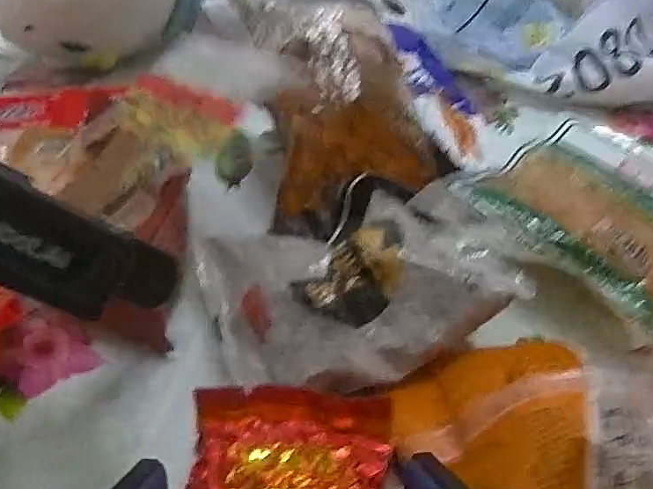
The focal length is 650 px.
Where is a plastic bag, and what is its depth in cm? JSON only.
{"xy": [347, 315], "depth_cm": 19.2}
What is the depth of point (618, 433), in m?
0.142
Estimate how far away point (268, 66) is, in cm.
24.4
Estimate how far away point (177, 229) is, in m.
0.224
